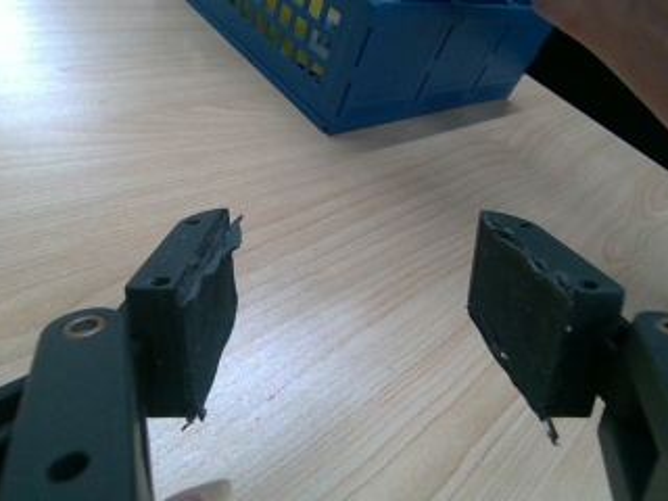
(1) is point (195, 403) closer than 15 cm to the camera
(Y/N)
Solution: Y.
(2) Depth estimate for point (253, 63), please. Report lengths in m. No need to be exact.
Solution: I'd say 0.34 m.
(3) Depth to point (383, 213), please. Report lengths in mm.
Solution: Somewhere near 272 mm.
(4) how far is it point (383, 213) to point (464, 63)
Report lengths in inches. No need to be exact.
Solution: About 7 in.
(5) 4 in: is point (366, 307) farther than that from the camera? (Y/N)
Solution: Y.
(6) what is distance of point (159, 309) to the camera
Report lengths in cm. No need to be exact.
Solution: Close to 7 cm.
